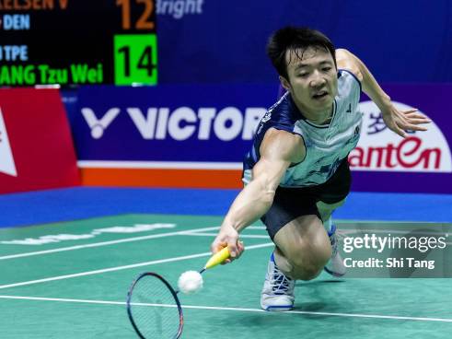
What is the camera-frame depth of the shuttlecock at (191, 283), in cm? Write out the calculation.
Edge pixels: (177, 282), (203, 282)
Physical span across the line of sight ~ 9.8 cm
Span in pixels = 203 - 177 = 26 px
Focal length ~ 2060 px
Depth = focal length * physical span / span in pixels = 2060 * 9.8 / 26 = 776.5 cm
